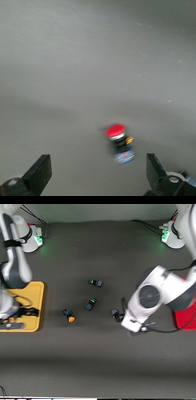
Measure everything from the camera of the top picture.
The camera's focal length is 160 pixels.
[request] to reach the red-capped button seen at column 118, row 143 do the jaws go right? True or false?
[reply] true
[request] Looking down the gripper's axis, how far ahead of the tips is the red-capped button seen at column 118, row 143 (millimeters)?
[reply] That'd be 172 mm.
